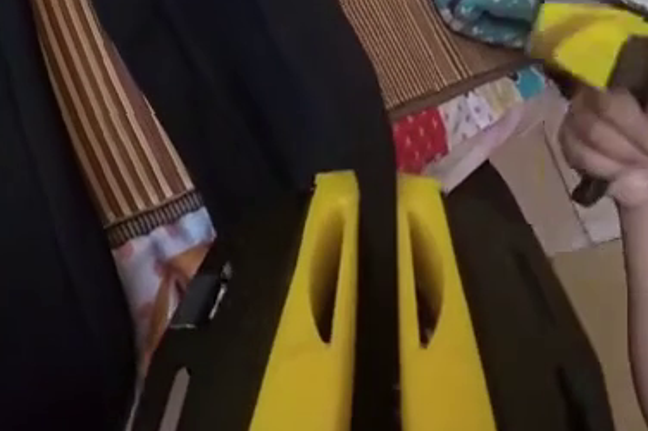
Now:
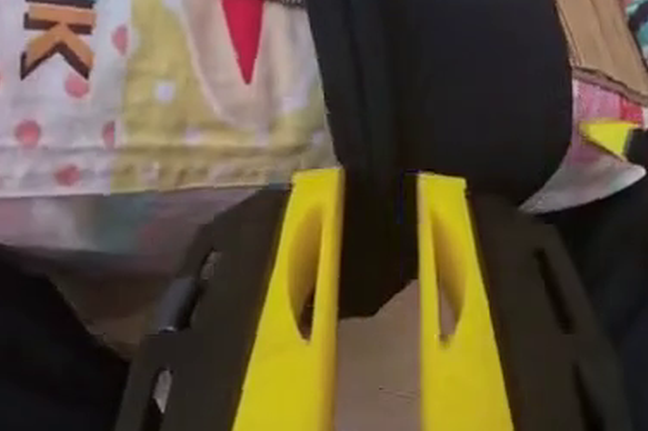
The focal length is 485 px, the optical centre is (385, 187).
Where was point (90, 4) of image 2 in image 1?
out of view
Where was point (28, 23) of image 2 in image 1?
out of view
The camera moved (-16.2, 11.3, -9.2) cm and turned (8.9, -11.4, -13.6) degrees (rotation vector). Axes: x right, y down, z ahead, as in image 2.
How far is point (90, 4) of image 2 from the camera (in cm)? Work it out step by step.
Match in image 1: out of view, so can't triangulate
Depth by eye ≈ 13.1 cm
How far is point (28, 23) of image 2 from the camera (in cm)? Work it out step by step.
Match in image 1: out of view, so can't triangulate
Depth by eye ≈ 11.8 cm
